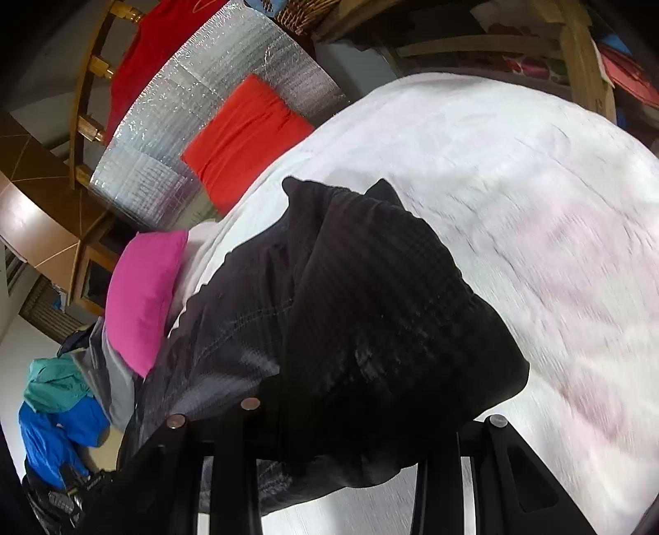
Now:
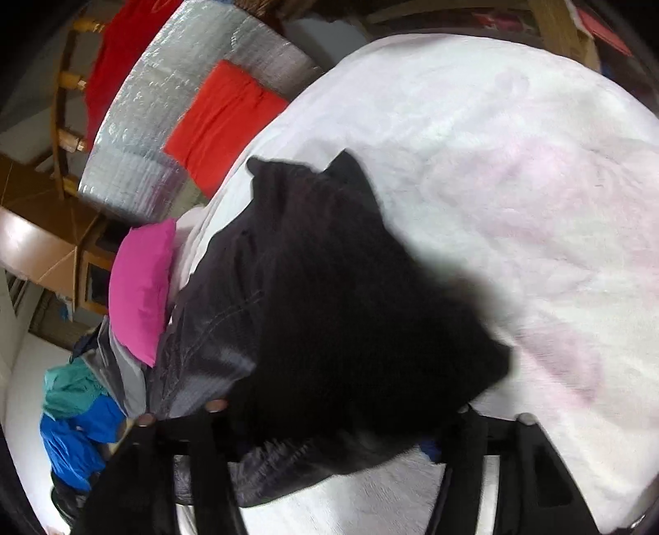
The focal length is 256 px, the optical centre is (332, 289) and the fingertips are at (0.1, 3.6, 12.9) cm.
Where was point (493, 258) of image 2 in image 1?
[544, 318]
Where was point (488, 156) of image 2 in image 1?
[535, 215]
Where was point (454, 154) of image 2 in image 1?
[504, 210]
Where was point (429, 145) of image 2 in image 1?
[477, 197]
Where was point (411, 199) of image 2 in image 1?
[460, 250]
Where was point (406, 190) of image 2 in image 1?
[454, 239]
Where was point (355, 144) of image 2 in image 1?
[398, 184]
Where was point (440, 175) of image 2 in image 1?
[489, 230]
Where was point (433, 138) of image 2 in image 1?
[482, 190]
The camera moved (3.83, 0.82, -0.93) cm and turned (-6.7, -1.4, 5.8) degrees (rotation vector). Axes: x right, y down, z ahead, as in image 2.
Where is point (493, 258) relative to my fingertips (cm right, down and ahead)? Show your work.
Match in image 1: (544, 318)
Lens distortion: too large to triangulate
Depth by eye: about 12.3 cm
Right of the camera: about 9.1 cm
Down from the camera: about -1.8 cm
From the fingertips = (right, down, depth) - fingertips = (9.1, -1.8, 12.3) - (0.1, 3.6, 12.9) = (9.0, -5.4, -0.6) cm
Between the fingers? no
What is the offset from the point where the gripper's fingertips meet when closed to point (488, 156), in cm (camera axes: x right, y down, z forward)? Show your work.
Match in image 1: (535, 215)
Lens distortion: too large to triangulate
Depth by eye: about 13.7 cm
Right of the camera: about 11.0 cm
Down from the camera: about -9.4 cm
From the fingertips = (right, down, depth) - fingertips = (11.0, -9.4, 13.7) - (0.1, 3.6, 12.9) = (10.9, -13.0, 0.8) cm
Between the fingers? no
